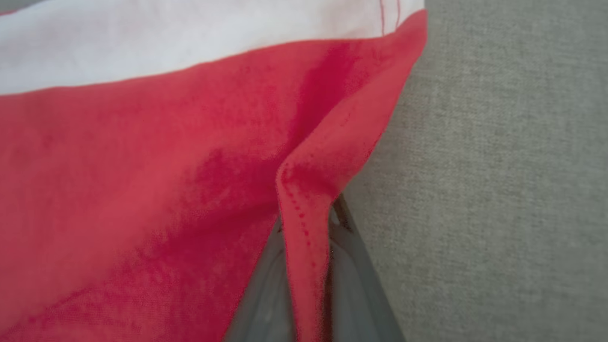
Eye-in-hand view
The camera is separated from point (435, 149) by 91 mm.
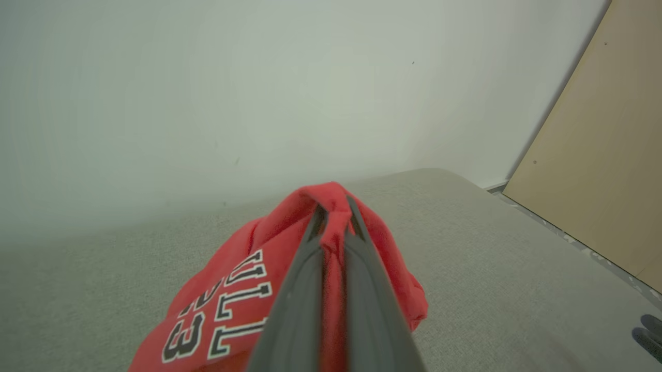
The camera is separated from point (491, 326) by 263 mm.
